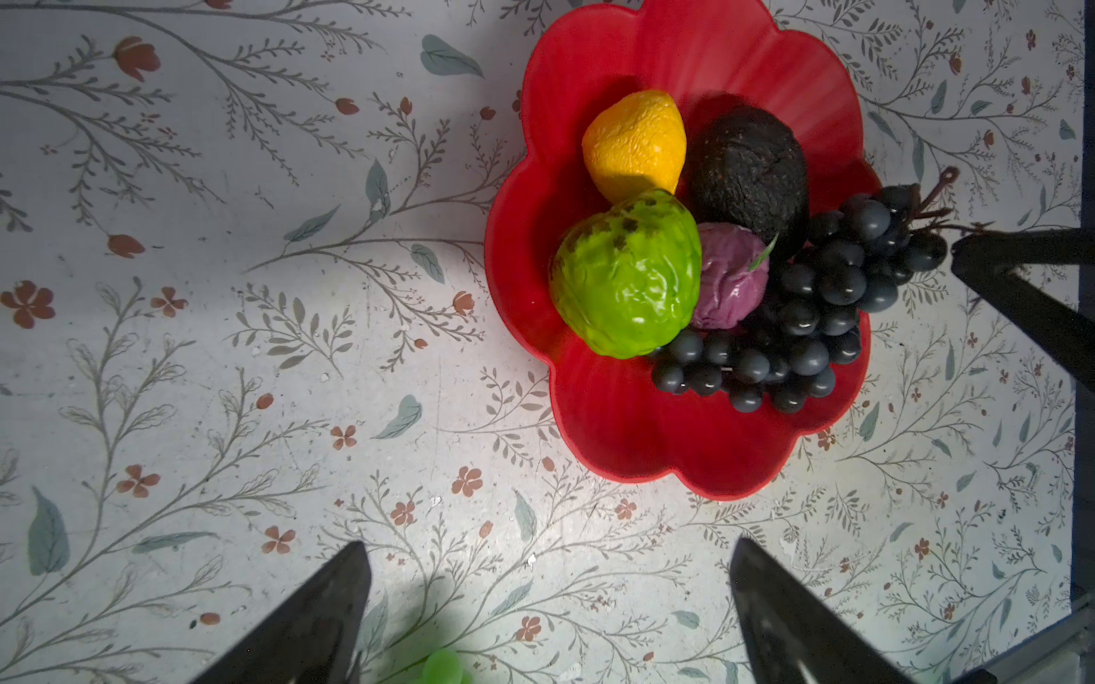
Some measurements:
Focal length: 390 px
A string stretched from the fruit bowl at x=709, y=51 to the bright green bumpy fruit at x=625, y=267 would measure 0.141 metres.
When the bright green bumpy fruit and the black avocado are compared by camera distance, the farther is the black avocado.
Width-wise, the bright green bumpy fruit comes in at 0.071 metres.
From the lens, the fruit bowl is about 0.213 metres away.
